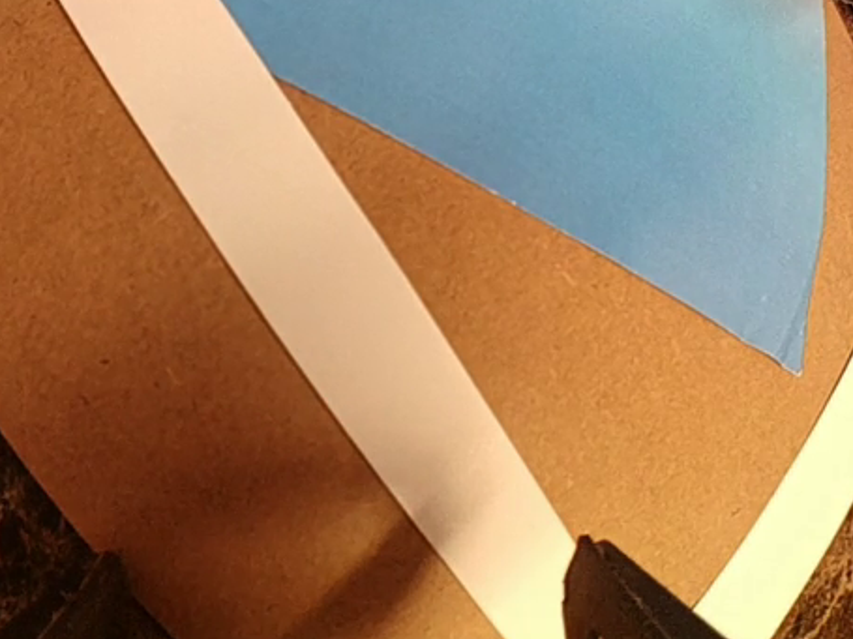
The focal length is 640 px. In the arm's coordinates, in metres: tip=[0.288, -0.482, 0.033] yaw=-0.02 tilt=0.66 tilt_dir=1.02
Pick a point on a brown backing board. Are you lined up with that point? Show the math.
Brown backing board: at (94, 319)
Going straight down, the gripper lands at: (319, 558)
Error right in the image: about -0.038 m
Error up in the image: about 0.043 m
Image right, in the arm's axes = (cos(yaw), sin(yaw)) = (cos(-0.02), sin(-0.02)) = (1.000, -0.020)
Image up, in the arm's axes = (-sin(yaw), cos(yaw)) = (0.020, 1.000)
Move = error right * image right + error up * image up = -0.038 * (1.000, -0.020) + 0.043 * (0.020, 1.000) = (-0.037, 0.044) m
Goal = tip + move = (0.288, -0.482) + (-0.037, 0.044) = (0.251, -0.438) m
Length of the move = sqrt((-0.037)^2 + 0.044^2) = 0.057 m
Lined up (within 0.02 m)? 0.057 >= 0.02, so no
